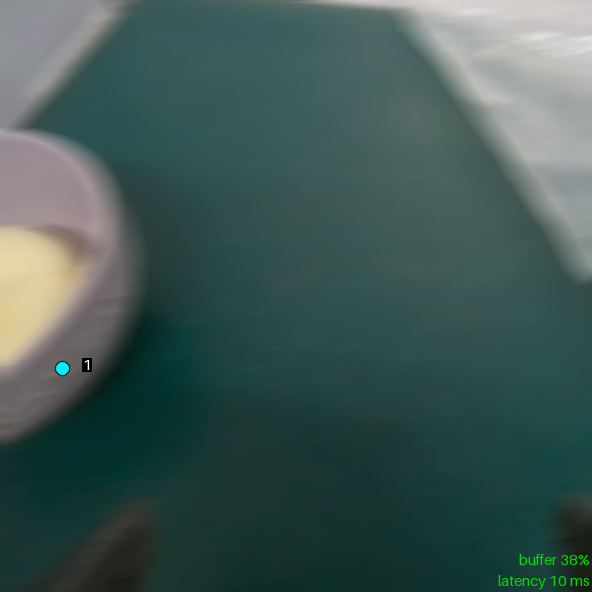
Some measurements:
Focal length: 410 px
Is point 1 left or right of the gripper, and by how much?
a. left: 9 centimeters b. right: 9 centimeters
a
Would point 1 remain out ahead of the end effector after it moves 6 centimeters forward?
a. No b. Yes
a
